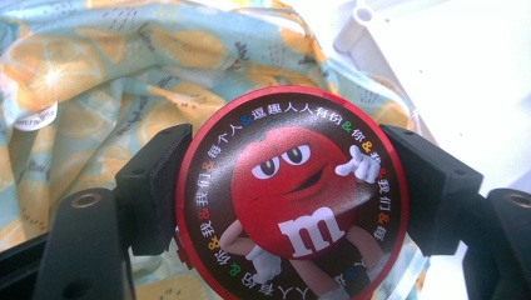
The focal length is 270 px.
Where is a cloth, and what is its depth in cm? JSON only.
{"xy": [122, 69], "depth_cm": 16.1}
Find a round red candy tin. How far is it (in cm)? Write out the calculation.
Pixel: (292, 195)
Edge pixels: (177, 193), (406, 193)
Apparent size = 406 − 177 = 229 px
Actual size ≈ 7.0 cm
Distance = focal length × actual size / apparent size = 270 × 7.0 / 229 = 8.3 cm
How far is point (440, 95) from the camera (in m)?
0.235
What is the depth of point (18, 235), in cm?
11.0
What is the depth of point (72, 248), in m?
0.055
